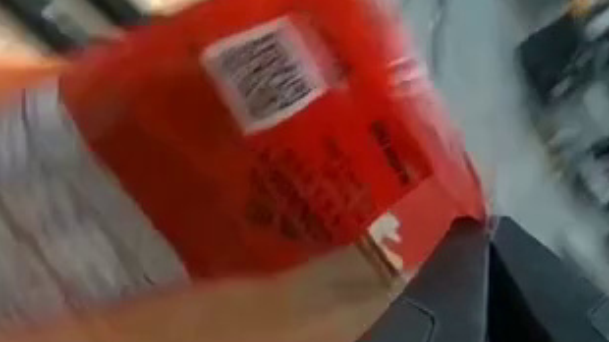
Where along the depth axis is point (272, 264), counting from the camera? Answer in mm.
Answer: 128 mm from the camera.
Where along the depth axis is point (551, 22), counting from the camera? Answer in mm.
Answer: 4322 mm from the camera.
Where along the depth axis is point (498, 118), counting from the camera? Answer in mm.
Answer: 3527 mm from the camera.
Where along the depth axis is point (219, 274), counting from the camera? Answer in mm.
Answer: 132 mm from the camera.
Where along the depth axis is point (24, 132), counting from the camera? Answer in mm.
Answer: 133 mm from the camera.
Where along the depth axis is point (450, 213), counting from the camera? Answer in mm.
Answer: 114 mm from the camera.
